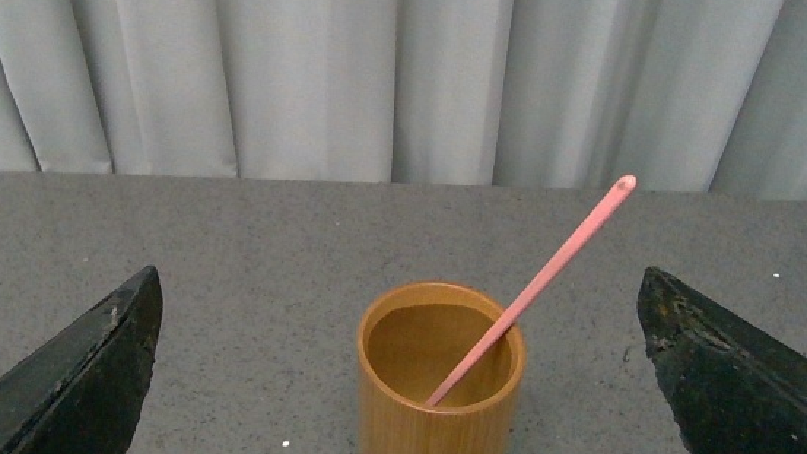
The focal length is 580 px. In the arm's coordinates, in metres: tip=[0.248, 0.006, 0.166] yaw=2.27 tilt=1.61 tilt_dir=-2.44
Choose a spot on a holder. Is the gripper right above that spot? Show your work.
Holder: at (438, 424)
Going straight down, the gripper lands: below the image
Error right in the image ≈ 0.031 m
Error up in the image ≈ 0.096 m
Image right, in the arm's axes = (cos(yaw), sin(yaw)) = (cos(2.27), sin(2.27)) = (-0.644, 0.765)
Image up, in the arm's axes = (-sin(yaw), cos(yaw)) = (-0.765, -0.644)
Move = error right · image right + error up · image up = 0.031 · (-0.644, 0.765) + 0.096 · (-0.765, -0.644) = (-0.093, -0.038) m
Target = tip + move = (0.248, 0.006) + (-0.093, -0.038) = (0.155, -0.032) m
Length of the move = √((-0.093)² + (-0.038)²) = 0.100 m
Lined up (within 0.02 m)? 0.100 ≥ 0.02, so no
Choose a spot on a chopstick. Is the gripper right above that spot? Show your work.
Chopstick: at (539, 285)
Going straight down, the gripper lands: below the image
Error right in the image ≈ 0.082 m
Error up in the image ≈ 0.135 m
Image right, in the arm's axes = (cos(yaw), sin(yaw)) = (cos(2.27), sin(2.27)) = (-0.644, 0.765)
Image up, in the arm's axes = (-sin(yaw), cos(yaw)) = (-0.765, -0.644)
Move = error right · image right + error up · image up = 0.082 · (-0.644, 0.765) + 0.135 · (-0.765, -0.644) = (-0.156, -0.024) m
Target = tip + move = (0.248, 0.006) + (-0.156, -0.024) = (0.092, -0.018) m
Length of the move = √((-0.156)² + (-0.024)²) = 0.158 m
Lined up (within 0.02 m)? 0.158 ≥ 0.02, so no
